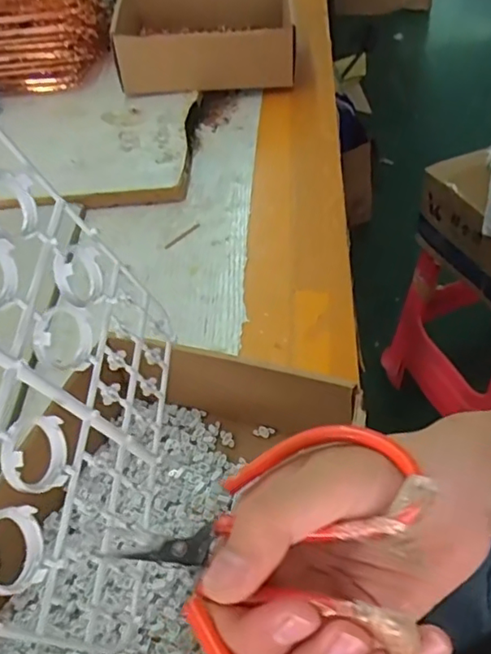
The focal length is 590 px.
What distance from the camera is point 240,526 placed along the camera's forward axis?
7.40 inches

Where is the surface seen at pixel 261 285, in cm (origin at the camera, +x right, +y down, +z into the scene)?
(1.4, -3.5, 50.1)

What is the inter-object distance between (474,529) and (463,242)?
0.743 meters

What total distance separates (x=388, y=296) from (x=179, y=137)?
927mm

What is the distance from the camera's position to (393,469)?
0.197m

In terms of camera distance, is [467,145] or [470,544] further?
[467,145]

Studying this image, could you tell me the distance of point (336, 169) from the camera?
0.604m

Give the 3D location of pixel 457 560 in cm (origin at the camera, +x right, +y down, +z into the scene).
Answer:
(8.0, 8.8, 21.8)

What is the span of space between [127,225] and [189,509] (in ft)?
1.017

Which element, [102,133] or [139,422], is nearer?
[139,422]

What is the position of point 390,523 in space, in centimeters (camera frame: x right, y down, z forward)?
(4.6, 6.2, 18.4)

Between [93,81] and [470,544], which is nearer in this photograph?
[470,544]

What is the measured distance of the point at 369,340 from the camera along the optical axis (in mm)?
1437

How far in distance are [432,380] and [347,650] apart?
991mm

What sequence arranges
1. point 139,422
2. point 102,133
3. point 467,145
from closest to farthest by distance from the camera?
point 139,422, point 102,133, point 467,145

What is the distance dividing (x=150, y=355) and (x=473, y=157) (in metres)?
0.778

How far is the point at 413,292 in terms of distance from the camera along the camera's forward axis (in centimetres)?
106.4

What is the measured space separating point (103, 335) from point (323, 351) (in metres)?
0.217

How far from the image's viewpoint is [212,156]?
2.137 feet

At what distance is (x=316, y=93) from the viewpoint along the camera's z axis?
725 millimetres

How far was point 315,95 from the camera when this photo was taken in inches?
28.44

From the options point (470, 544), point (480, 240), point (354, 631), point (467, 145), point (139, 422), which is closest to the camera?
point (354, 631)

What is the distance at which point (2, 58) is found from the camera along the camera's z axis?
2.541 ft
